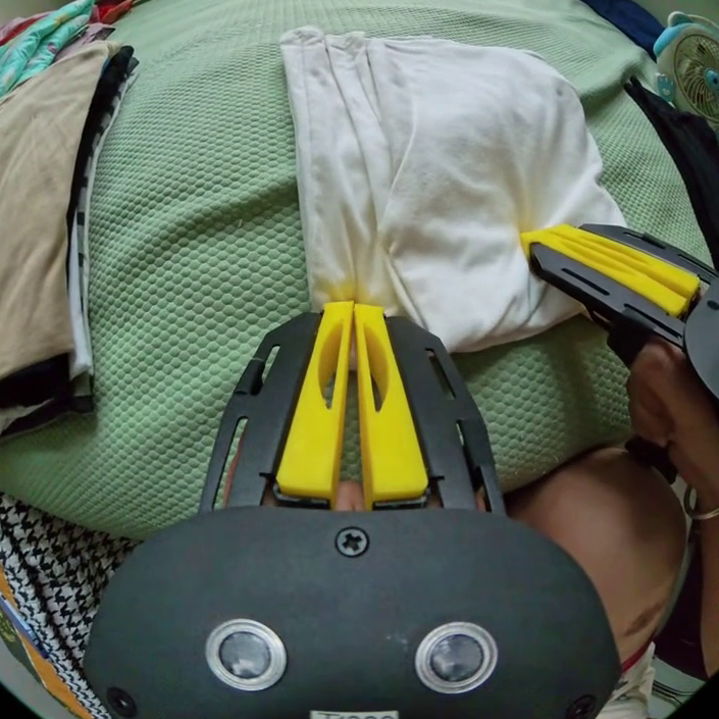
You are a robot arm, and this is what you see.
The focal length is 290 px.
(1) distance from camera to the surface at (408, 193)? Reply in plain English.
Solution: The camera is 132 mm from the surface at (408, 193).
(2) So how far away from us is the surface at (388, 112) in this picture? Reply in plain English.
Solution: Roughly 130 mm.
(3) Distance, the surface at (253, 318) to the surface at (275, 559)? Reply in plain English.
Solution: It's about 111 mm.
(4) Tell me the distance from the viewpoint to the surface at (275, 559). Reply in plain English.
Solution: 48 mm, roughly.
(5) Is the surface at (253, 318) out past 330 mm from the camera?
Solution: no
(6) What's the depth to the surface at (503, 289)? Reply in plain English.
Solution: 134 mm, roughly.
(7) Let me know the depth of the surface at (535, 395). Reply in plain English.
Solution: Roughly 133 mm from the viewpoint.
(8) I want to know how far the surface at (255, 218) is from the camera. Reply in plain English.
Solution: Its depth is about 134 mm.
